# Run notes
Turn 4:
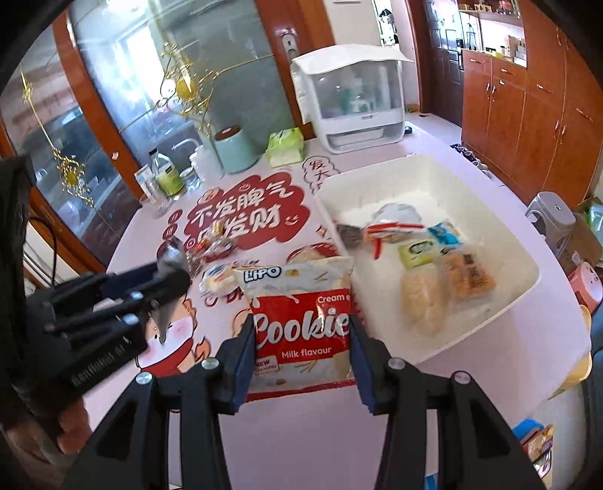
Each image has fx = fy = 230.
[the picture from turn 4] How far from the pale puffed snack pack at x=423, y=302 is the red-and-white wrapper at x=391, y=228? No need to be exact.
5 inches
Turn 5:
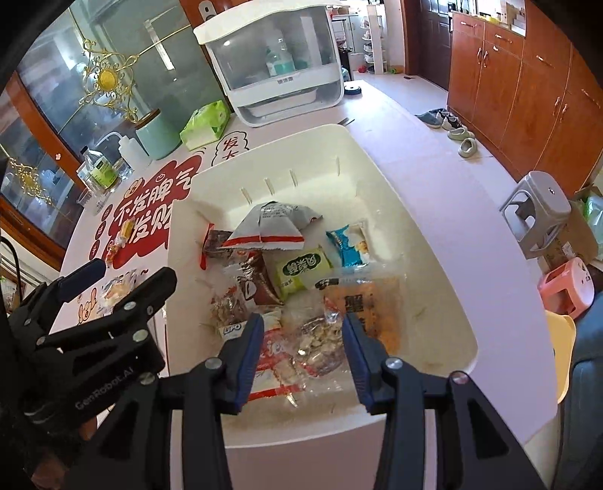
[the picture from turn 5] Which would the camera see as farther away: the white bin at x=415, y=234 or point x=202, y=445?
The white bin at x=415, y=234
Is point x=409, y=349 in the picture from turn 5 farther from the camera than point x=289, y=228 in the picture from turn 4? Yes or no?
No
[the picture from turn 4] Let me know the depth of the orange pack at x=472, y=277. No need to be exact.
10 inches
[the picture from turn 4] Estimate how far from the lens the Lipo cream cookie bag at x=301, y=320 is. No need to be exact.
4 inches
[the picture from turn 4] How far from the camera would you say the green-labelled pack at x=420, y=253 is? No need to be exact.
13 inches
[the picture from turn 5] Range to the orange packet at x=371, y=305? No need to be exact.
8 inches
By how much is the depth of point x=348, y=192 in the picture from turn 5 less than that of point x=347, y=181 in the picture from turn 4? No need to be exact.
3 inches
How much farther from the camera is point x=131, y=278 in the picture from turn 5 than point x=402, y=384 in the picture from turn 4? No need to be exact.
10 inches
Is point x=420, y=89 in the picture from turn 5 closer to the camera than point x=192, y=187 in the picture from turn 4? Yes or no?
No
